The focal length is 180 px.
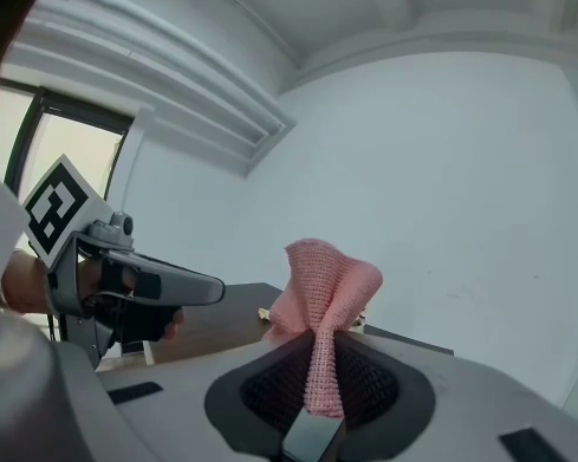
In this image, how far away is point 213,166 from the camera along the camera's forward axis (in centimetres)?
157.4

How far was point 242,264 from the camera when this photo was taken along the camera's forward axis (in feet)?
5.126

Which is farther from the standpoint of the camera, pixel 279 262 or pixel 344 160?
pixel 279 262

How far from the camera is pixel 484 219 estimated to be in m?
0.521

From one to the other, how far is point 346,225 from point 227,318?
764mm

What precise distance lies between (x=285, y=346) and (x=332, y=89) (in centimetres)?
179.9

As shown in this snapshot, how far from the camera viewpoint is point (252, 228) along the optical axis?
155.5cm

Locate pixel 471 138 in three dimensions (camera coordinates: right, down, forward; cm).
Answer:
(90.9, -50.9, 59.0)

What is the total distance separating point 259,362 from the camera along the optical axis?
6.5 cm

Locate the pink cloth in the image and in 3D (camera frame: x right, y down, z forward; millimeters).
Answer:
[325, 291], at (24, 40, 114)

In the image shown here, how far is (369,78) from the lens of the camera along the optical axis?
1.077 meters

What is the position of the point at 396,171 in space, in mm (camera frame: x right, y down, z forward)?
(571, -333, 844)

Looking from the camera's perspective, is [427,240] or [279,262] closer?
[427,240]

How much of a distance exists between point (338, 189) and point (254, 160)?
3.481 feet

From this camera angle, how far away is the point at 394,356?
0.061m

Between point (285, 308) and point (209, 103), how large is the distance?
173.5 centimetres

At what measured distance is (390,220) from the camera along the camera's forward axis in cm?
82.3

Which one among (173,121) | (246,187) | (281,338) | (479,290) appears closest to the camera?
(281,338)
